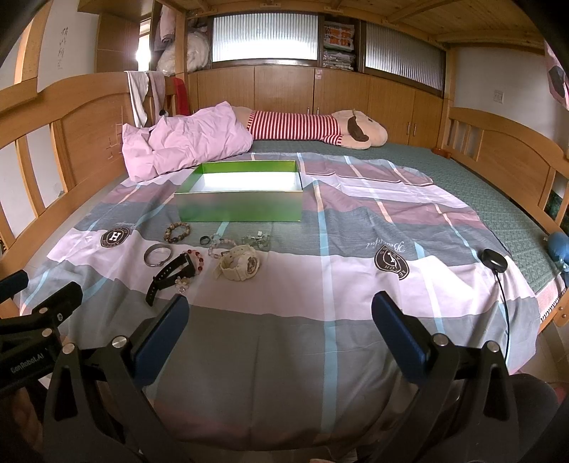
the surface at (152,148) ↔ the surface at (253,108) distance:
32 inches
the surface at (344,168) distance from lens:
30 inches
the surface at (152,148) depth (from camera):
28 inches
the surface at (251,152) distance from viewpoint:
37 inches
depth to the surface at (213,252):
15 inches
